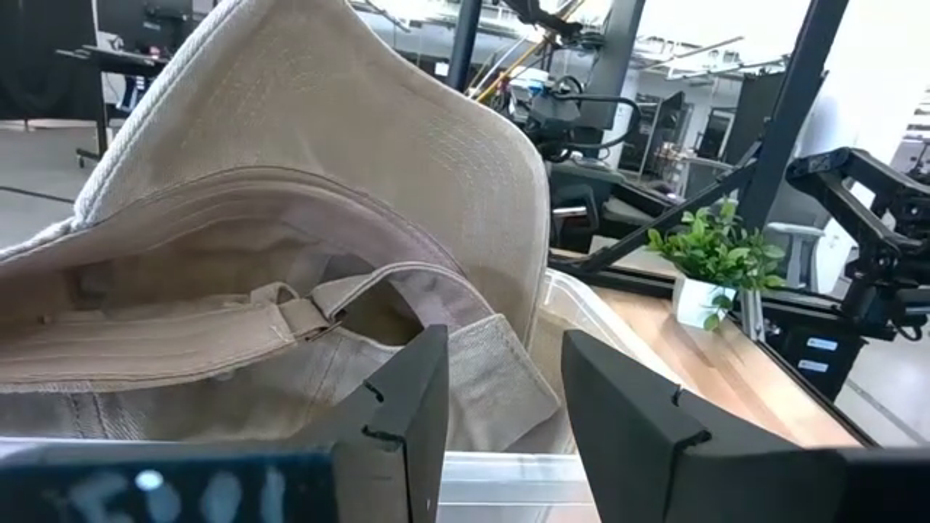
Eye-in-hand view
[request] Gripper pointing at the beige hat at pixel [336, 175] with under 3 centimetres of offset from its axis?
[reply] No.
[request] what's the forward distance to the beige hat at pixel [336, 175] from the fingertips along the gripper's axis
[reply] 0.091 metres.
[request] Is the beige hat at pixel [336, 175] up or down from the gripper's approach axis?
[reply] Up.
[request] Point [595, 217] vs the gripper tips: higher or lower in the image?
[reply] Higher.
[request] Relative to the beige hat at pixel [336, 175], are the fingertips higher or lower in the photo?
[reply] Lower.
